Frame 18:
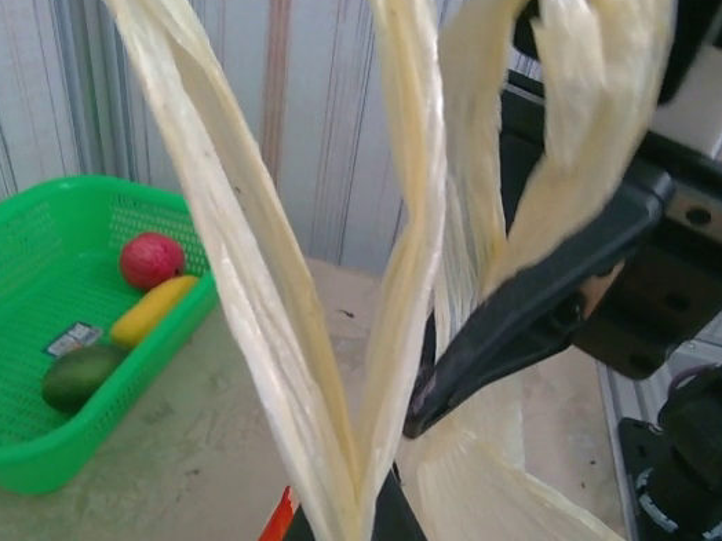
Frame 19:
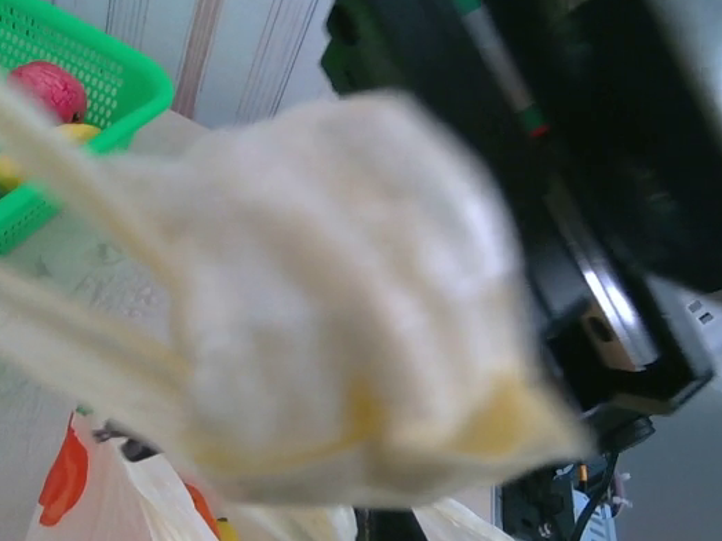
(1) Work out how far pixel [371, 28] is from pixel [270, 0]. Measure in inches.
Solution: 24.1 in
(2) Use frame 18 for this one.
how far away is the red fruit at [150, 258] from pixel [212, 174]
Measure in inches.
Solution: 21.6 in
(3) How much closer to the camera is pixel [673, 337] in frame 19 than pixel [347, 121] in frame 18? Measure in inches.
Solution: 23.6 in
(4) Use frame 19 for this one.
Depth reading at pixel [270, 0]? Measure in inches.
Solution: 24.7 in
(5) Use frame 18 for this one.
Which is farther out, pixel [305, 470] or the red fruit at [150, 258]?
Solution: The red fruit at [150, 258]
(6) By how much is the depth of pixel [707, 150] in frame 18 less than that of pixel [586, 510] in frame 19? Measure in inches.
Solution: 13.8 in
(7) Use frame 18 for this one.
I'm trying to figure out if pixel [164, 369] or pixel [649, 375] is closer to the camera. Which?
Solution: Pixel [649, 375]
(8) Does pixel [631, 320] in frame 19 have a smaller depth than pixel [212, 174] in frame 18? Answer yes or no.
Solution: No
